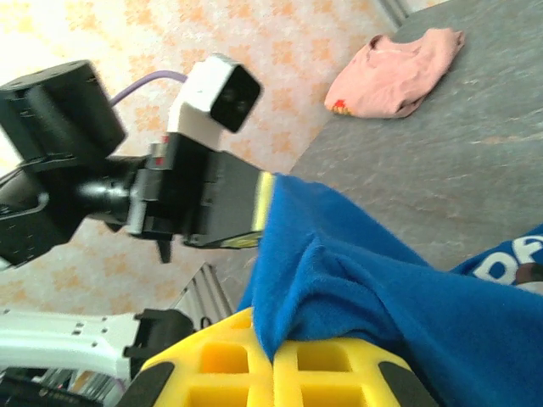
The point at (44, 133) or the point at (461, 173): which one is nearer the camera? point at (44, 133)
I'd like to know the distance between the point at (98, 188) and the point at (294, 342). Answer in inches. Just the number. 9
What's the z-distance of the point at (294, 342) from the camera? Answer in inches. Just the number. 3
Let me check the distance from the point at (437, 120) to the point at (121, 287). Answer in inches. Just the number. 27
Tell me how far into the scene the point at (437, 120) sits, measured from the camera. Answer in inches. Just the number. 18
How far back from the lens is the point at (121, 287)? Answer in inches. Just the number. 28
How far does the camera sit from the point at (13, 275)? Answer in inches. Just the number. 24
